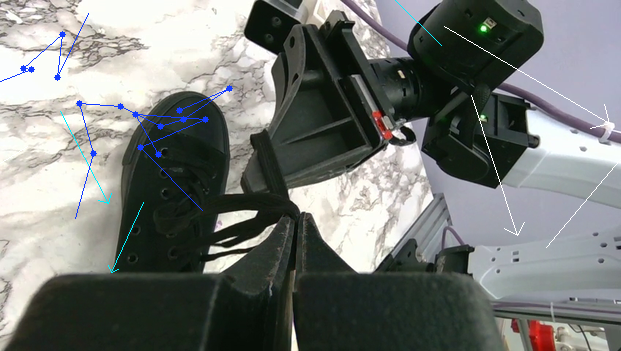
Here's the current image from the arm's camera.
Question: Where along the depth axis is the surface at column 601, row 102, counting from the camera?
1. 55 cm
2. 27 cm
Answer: 1

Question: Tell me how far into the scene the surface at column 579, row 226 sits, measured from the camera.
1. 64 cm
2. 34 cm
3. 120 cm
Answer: 1

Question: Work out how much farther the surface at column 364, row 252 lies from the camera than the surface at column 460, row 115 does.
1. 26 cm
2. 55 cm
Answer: 1

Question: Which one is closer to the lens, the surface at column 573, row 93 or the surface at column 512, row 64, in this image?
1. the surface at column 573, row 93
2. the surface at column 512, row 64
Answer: 2

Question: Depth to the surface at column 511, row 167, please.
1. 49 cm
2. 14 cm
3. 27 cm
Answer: 3

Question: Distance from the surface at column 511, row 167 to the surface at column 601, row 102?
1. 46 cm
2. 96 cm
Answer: 1

